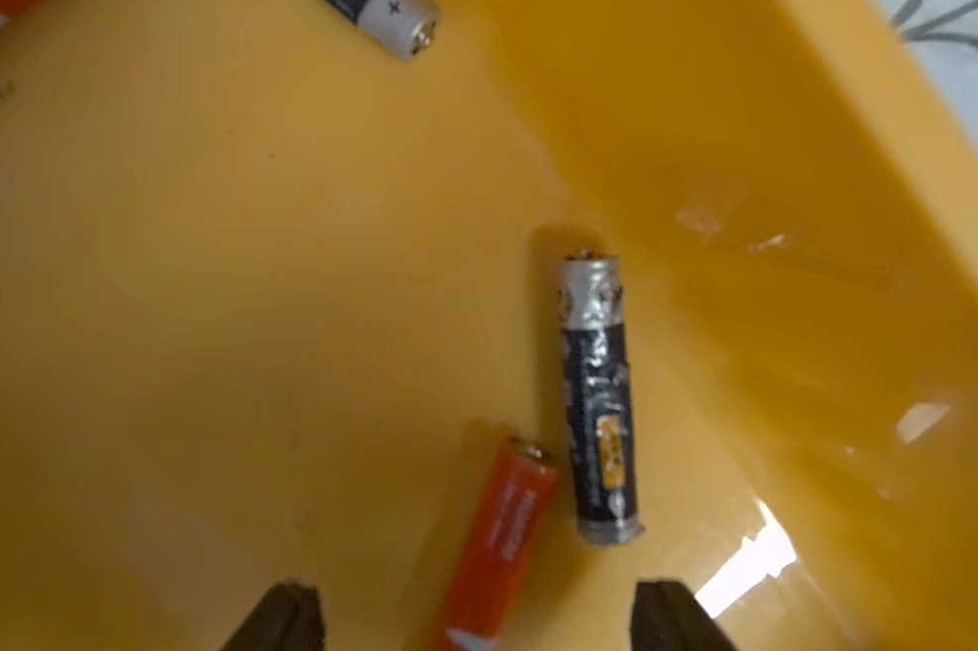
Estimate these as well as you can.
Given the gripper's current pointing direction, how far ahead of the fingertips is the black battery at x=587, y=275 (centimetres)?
Estimated 2.1 centimetres.
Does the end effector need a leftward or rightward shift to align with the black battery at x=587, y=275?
right
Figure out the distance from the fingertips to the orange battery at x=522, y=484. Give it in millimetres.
It measures 17 millimetres.
